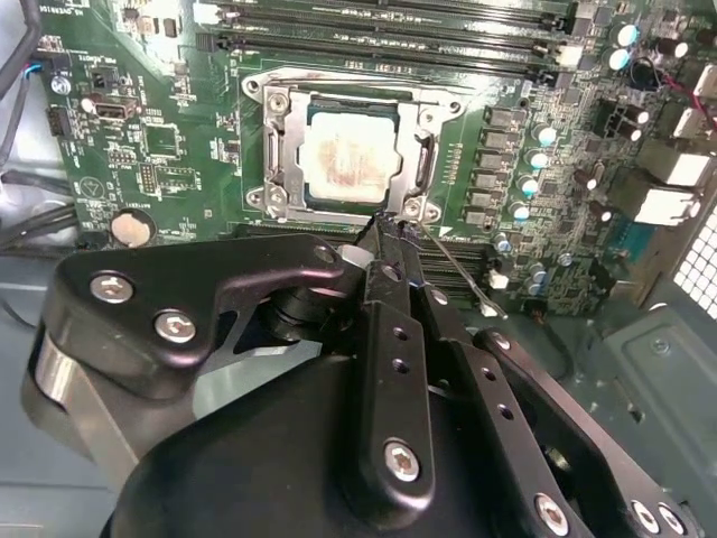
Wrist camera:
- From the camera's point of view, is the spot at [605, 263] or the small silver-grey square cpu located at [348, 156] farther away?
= spot at [605, 263]
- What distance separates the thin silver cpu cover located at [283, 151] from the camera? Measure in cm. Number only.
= 21.2
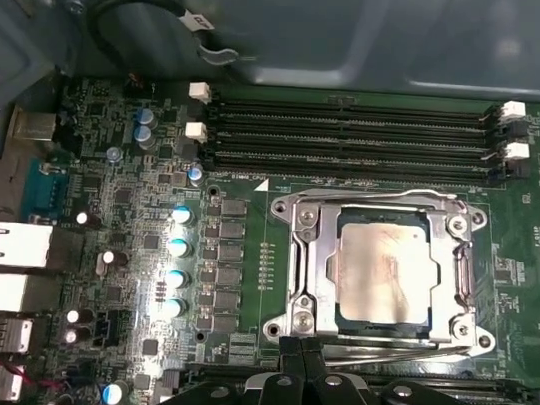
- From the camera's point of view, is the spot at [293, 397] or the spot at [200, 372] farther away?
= spot at [200, 372]
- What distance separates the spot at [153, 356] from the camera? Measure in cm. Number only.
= 17.3
